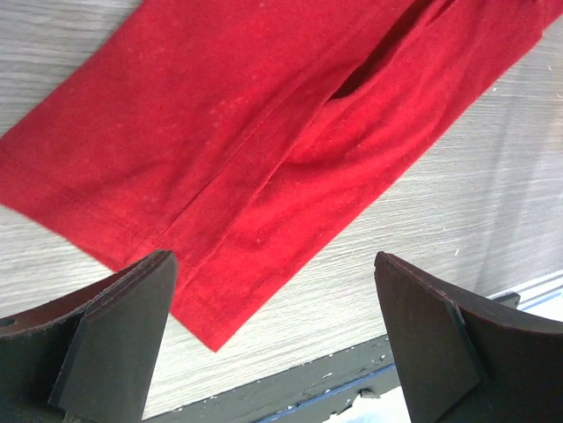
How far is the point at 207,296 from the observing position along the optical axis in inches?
10.65

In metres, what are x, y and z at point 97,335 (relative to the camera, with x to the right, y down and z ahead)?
(-0.046, 0.030, 0.084)

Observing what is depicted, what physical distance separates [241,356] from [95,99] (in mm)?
244

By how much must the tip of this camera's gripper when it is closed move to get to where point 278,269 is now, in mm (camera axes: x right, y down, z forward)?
(0, 29, 147)

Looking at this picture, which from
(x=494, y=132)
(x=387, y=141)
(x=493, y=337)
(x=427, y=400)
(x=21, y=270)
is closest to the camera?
(x=493, y=337)

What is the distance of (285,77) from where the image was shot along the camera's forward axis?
23.9cm

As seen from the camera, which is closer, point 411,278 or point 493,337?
point 493,337

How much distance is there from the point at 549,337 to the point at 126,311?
9.9 cm

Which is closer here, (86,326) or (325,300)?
(86,326)

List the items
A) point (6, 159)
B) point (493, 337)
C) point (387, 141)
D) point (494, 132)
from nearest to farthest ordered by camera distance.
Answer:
1. point (493, 337)
2. point (6, 159)
3. point (387, 141)
4. point (494, 132)

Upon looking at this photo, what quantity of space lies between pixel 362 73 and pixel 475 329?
23.3cm

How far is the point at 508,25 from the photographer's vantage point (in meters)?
0.326

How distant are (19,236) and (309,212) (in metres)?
0.197

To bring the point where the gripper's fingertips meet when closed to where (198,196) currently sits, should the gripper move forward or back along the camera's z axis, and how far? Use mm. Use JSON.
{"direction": "forward", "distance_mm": 89}

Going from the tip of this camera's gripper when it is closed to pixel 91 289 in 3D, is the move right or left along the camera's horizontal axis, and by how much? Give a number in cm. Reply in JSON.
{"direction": "left", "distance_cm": 5.0}

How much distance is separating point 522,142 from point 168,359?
0.455 meters

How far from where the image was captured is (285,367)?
355 mm

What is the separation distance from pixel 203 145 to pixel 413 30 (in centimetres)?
18.7

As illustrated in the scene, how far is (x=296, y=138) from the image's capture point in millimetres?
252

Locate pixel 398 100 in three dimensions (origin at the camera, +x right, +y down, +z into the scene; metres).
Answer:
(0.098, -0.095, 0.288)

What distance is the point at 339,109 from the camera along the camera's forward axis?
26.5 cm

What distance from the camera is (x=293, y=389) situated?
0.375m

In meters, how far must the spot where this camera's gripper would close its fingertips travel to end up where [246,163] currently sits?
0.112

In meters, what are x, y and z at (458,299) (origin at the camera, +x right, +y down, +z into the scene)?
(0.046, 0.022, 0.089)

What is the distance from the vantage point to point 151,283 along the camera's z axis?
0.393ft

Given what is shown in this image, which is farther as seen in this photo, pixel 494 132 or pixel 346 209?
pixel 494 132

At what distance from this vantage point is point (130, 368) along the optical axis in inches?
4.06
